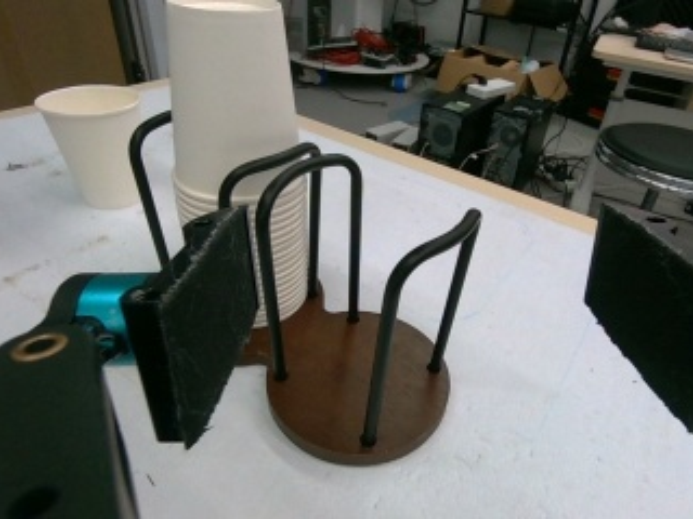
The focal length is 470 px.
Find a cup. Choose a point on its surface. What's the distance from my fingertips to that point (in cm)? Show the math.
Where the fingertips would meet: pixel (422, 286), depth ≈ 11.2 cm
Cup: pixel (100, 130), depth ≈ 37.6 cm
Ahead = object depth - fingertip depth = 37.6 - 11.2 = 26.4 cm
Right of the fingertips ≈ -23.8 cm
Down from the fingertips ≈ -11.0 cm
Distance = √(ahead² + right² + down²) = √(26.4² + (-23.8)² + (-11.0)²) = 37.2 cm
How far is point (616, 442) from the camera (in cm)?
26.6
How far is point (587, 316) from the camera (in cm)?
35.4
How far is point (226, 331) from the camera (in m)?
0.091
